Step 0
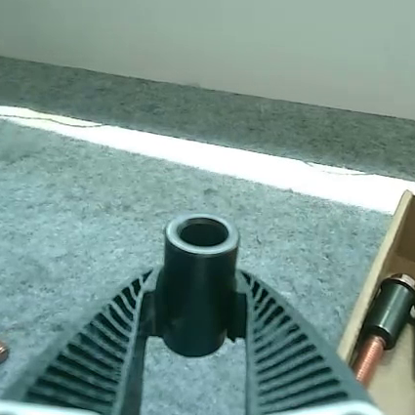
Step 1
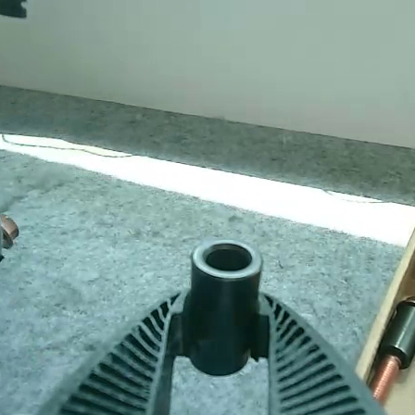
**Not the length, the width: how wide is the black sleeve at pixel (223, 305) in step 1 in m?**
about 0.019 meters

